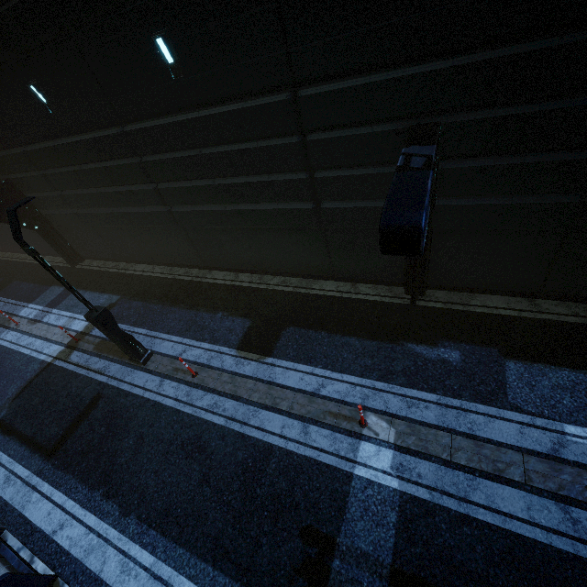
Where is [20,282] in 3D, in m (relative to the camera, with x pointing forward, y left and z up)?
(16.88, 15.69, 0.61)

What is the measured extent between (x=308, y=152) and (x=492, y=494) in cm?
840

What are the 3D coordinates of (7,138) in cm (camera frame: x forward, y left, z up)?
(1188, 1156, 625)

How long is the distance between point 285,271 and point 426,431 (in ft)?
23.4

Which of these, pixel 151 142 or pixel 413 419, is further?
pixel 151 142

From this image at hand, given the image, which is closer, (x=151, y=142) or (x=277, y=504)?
(x=277, y=504)

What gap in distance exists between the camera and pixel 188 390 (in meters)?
8.90

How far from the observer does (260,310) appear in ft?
34.5

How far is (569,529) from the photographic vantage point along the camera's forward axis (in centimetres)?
500

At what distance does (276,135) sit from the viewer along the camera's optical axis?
7551 mm

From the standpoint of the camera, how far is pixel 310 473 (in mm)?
6527

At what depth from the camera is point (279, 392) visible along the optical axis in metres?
8.08

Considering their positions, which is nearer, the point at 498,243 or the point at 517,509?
the point at 517,509

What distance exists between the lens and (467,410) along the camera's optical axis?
6648mm

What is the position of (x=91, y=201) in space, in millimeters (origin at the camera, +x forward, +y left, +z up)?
(12516, 8624, 3931)

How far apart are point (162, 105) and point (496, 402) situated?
37.5 ft

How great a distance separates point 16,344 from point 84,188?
291 inches

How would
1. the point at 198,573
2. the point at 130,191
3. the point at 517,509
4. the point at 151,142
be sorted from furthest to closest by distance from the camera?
the point at 130,191 > the point at 151,142 > the point at 198,573 > the point at 517,509

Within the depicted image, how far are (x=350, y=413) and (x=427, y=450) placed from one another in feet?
5.87

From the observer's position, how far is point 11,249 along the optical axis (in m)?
20.6

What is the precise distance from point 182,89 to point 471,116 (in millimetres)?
6964

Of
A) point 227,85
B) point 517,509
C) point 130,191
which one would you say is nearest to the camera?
point 517,509

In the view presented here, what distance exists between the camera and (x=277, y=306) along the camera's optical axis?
10453mm
